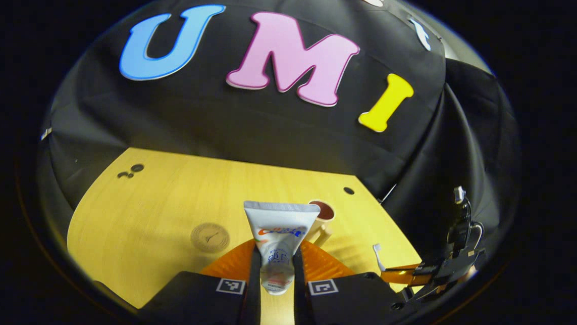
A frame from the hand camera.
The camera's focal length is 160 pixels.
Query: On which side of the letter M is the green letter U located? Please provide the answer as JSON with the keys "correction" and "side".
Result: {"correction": "The letter U is blue, not green.", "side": "left"}
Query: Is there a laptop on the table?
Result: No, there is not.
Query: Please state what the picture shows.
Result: The picture shows a gripper with orange fingers and a white tube between them in front of a light wooden table, with a cup on the table and large colourful letters on a black backdrop behind it.
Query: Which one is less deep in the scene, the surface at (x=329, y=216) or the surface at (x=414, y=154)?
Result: The surface at (x=329, y=216)
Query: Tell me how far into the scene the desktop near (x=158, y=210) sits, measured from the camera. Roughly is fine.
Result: About 297 millimeters
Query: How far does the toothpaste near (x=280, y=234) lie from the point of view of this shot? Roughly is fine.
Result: About 101 millimeters
